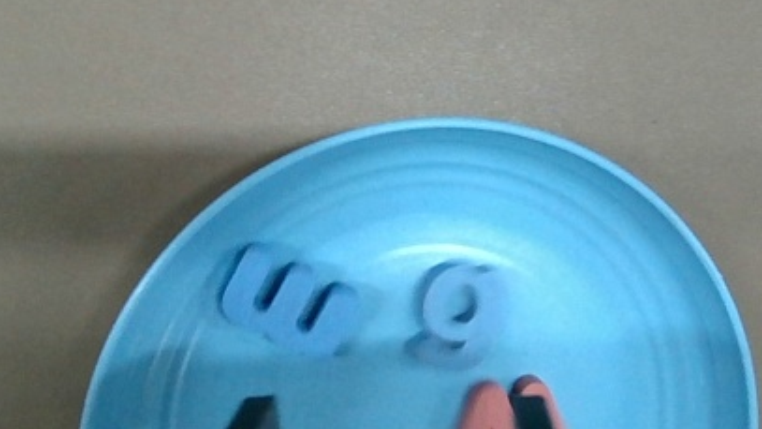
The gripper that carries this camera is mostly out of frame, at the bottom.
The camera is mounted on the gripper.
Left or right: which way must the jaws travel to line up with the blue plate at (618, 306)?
right
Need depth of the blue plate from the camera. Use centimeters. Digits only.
23.2
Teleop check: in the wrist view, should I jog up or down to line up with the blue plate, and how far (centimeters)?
up: 0.6
